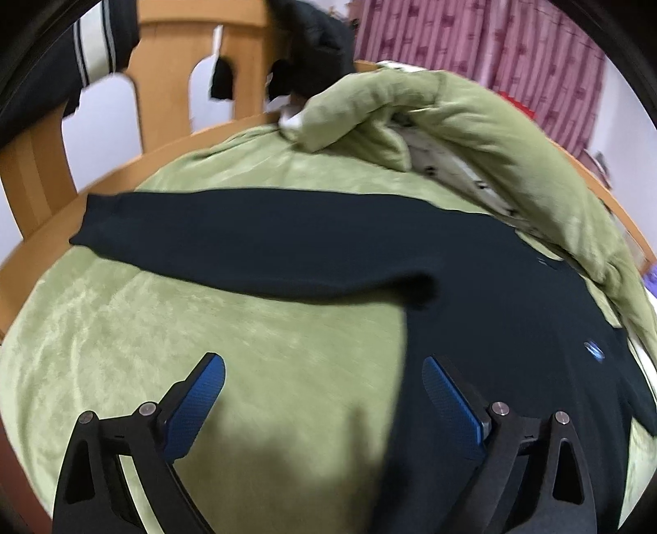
The scene depth at the surface at (269, 165) is 0.41 metres.
From the surface at (161, 261) to the surface at (219, 176) it is 0.21 metres.
The estimated depth of the surface at (392, 295) from the camera is 0.25 metres.
